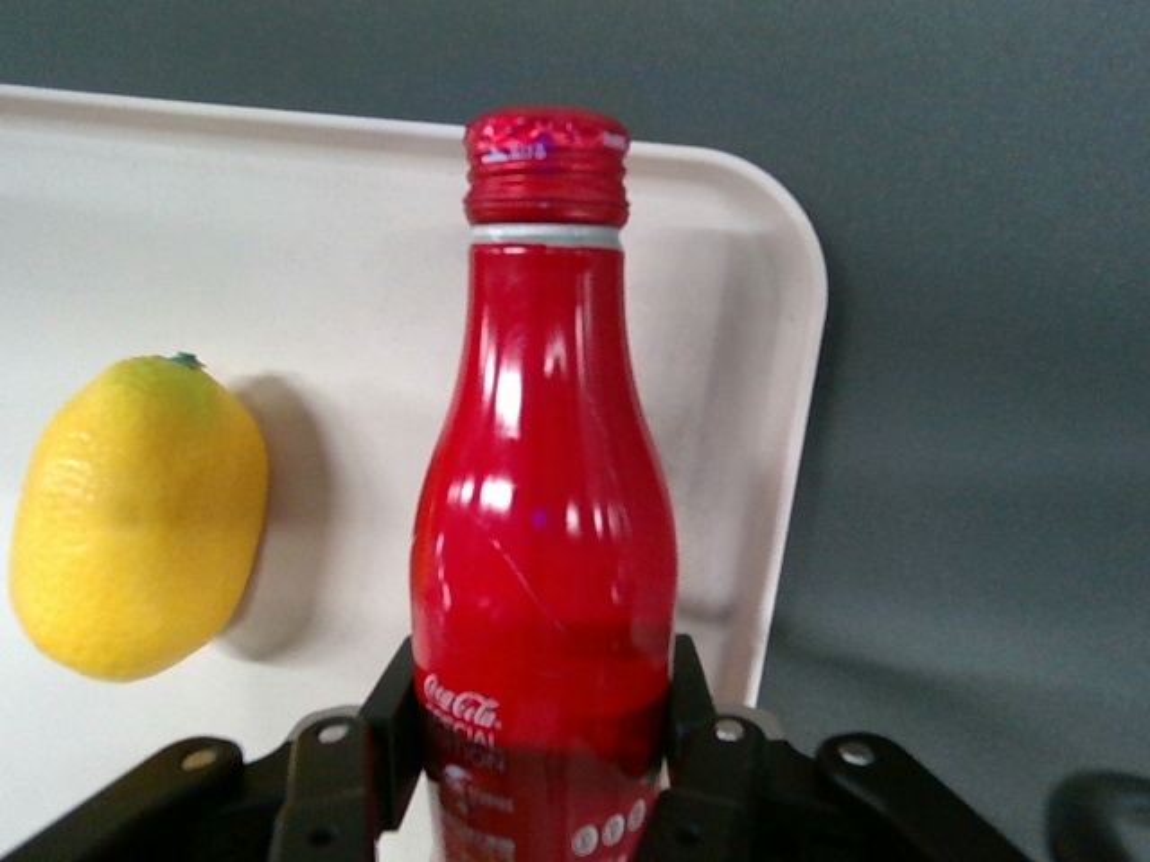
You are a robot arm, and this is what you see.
### Whats the length of the yellow lemon at (135, 519)
Options: 1.5 in | 5.9 in | 3.0 in | 0.8 in
3.0 in

### What's the depth to the yellow lemon at (135, 519)?
Options: 10.1 in | 3.5 in | 6.0 in
6.0 in

### How far back from the lens is the bottle at (545, 523)?
Options: 2.2 in | 4.1 in
4.1 in

